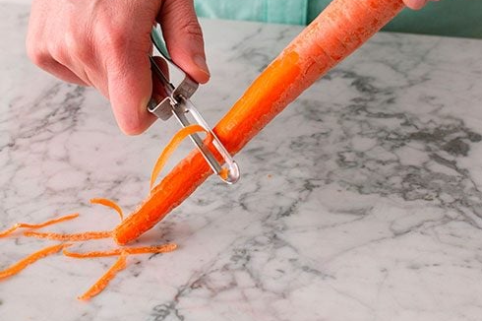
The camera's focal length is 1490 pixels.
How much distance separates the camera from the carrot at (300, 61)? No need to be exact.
80 centimetres.
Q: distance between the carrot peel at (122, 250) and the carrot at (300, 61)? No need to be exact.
14 centimetres.
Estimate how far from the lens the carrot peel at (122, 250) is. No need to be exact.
76 centimetres.
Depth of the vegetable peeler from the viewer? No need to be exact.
78 centimetres.
